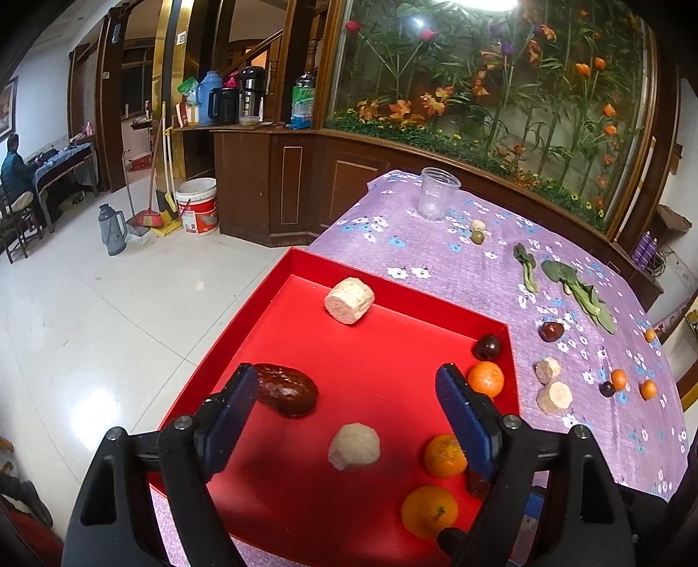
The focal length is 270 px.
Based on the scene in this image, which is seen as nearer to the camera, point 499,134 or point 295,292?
point 295,292

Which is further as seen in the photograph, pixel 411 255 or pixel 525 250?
pixel 525 250

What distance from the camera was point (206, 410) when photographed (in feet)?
0.243

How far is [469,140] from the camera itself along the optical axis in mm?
1093

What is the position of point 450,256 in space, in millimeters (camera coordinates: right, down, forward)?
(157, -57, 386)

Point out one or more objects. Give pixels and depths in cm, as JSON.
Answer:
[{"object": "white plastic bucket", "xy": [197, 212], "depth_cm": 150.0}]

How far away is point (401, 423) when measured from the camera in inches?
7.20

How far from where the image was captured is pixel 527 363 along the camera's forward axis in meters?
0.249

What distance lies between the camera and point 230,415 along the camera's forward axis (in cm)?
7.9

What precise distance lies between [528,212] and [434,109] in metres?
0.702

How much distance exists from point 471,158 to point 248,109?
4.337 ft

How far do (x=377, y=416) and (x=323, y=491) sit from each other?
0.228 feet

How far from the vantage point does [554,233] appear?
0.584m

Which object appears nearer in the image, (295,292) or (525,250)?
(295,292)

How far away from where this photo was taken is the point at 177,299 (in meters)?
1.191

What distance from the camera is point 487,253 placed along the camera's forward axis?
419 millimetres

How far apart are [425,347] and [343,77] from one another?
1449 millimetres

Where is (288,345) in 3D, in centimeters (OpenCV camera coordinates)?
(-4.8, 4.2, 21.3)
